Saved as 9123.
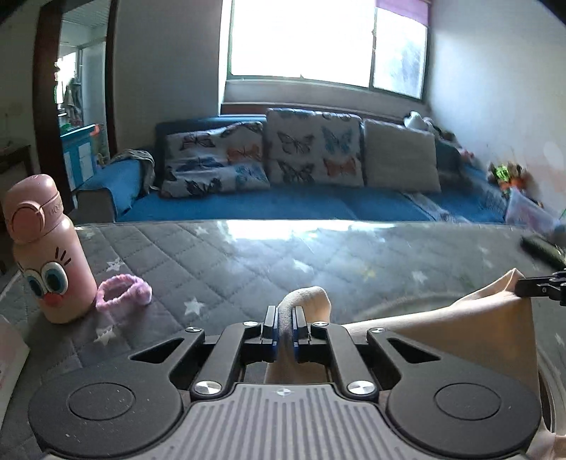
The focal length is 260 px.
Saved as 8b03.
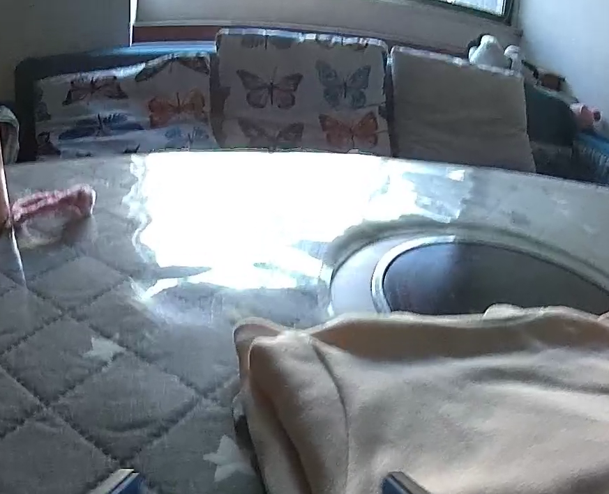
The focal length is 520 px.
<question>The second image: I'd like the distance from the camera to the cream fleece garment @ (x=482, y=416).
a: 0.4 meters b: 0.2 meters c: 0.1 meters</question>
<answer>b</answer>
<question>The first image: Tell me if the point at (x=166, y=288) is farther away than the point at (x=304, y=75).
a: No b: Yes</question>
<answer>a</answer>
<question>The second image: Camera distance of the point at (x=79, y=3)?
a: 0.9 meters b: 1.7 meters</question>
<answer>b</answer>
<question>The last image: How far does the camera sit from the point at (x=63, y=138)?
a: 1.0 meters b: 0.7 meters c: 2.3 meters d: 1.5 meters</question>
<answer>d</answer>
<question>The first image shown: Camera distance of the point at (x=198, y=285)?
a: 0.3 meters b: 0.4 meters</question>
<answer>a</answer>
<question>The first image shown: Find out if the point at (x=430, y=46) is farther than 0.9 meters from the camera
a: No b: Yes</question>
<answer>b</answer>
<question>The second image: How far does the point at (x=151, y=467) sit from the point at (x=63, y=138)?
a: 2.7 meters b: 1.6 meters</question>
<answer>b</answer>
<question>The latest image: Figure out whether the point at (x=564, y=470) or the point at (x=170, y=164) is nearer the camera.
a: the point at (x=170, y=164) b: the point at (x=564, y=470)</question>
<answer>b</answer>
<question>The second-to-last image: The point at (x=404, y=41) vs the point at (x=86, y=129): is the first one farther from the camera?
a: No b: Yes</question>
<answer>a</answer>
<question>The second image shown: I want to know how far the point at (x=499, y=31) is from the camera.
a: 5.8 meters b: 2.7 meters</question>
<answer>b</answer>
